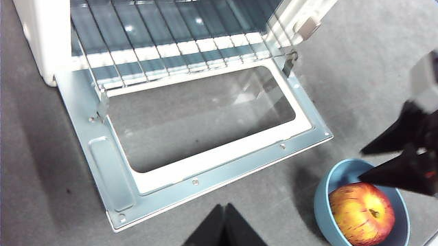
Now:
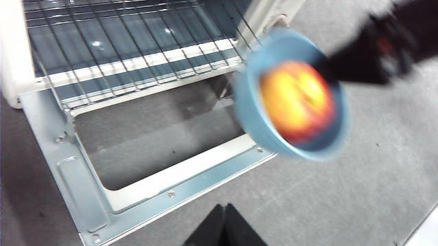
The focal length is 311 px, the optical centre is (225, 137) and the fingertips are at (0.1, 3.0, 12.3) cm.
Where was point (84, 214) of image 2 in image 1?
[112, 193]
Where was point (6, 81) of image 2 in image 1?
[44, 58]
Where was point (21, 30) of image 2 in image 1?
[65, 9]
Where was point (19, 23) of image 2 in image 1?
[63, 1]
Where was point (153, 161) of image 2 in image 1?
[177, 148]
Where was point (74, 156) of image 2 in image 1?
[105, 137]
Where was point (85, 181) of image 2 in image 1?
[114, 162]
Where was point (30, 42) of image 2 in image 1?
[71, 22]
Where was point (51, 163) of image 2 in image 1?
[83, 141]
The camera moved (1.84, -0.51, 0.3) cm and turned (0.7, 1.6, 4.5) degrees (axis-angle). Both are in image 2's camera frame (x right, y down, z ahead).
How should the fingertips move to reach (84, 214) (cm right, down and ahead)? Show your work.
In image 1: (112, 193)
Lens distortion: small
With the camera's turn undone = (112, 193) rotated by (-0.7, -1.6, -4.5) degrees = (107, 207)
Shift in x = 107 - 84 = 23 px
Pixels from centre = 107 - 225 = -118 px
Depth = (focal length * move right - pixels from centre * move ahead) / shift = (311 * 1.84 - (-118) * 0.3) / 23 = (572.24 - (-35.4)) / 23 = 607.64 / 23 = 26.4 cm
Right of the camera = (x - centre x) * depth / focal length = (84 - 225) * 26.4 / 311 = -12.0 cm
Down from the camera = (y - centre y) * depth / focal length = (214 - 137) * 26.4 / 311 = 6.5 cm
Offset = (right, down, depth) - fingertips = (-12.0, 6.5, 26.4) - (0.1, 3.0, 12.3) = (-12.1, 3.5, 14.1) cm
Between the fingers? no
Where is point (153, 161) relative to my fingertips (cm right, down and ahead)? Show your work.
In image 1: (177, 148)
Lens distortion: small
With the camera's turn undone = (177, 148) rotated by (-0.7, -1.6, -4.5) degrees = (169, 156)
Shift in x = 169 - 153 = 16 px
Pixels from centre = 169 - 225 = -56 px
Depth = (focal length * move right - pixels from centre * move ahead) / shift = (311 * 1.84 - (-56) * 0.3) / 16 = (572.24 - (-16.8)) / 16 = 589.04 / 16 = 36.8 cm
Right of the camera = (x - centre x) * depth / focal length = (153 - 225) * 36.8 / 311 = -8.5 cm
Down from the camera = (y - centre y) * depth / focal length = (161 - 137) * 36.8 / 311 = 2.8 cm
Offset = (right, down, depth) - fingertips = (-8.5, 2.8, 36.8) - (0.1, 3.0, 12.3) = (-8.6, -0.2, 24.5) cm
Between the fingers? no
